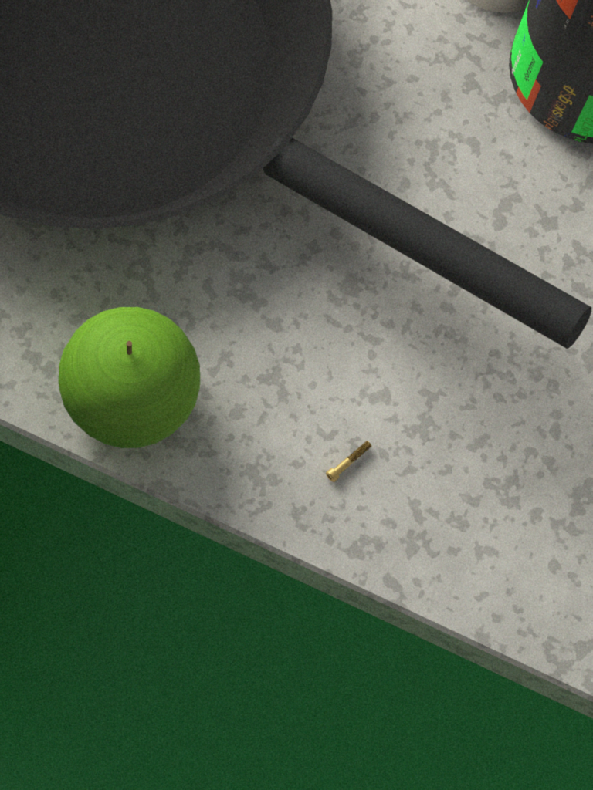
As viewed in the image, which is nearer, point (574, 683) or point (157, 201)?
point (574, 683)

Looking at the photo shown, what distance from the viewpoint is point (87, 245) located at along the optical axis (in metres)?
0.80

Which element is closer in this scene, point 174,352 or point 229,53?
point 174,352

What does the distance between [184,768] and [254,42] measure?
0.90 metres

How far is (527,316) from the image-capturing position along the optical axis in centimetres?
73.3

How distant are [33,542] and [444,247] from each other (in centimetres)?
96.1

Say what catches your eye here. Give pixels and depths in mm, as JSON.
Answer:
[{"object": "bolt", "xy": [347, 461], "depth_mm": 763}]

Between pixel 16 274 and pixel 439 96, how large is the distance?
9.48 inches

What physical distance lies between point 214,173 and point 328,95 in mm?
78

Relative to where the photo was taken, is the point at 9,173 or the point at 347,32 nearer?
the point at 9,173

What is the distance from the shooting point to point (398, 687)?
160.1 cm

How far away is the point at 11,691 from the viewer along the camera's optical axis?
156.5cm

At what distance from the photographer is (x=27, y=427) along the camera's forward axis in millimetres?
760

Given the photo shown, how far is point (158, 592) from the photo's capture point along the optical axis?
1.61 m

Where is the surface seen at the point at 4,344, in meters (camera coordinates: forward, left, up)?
(0.774, 0.140, 0.024)

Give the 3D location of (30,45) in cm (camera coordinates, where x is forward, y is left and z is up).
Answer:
(83.1, 13.7, 18.0)

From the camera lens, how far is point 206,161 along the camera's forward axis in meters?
0.82

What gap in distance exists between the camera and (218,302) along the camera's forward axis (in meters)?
0.79
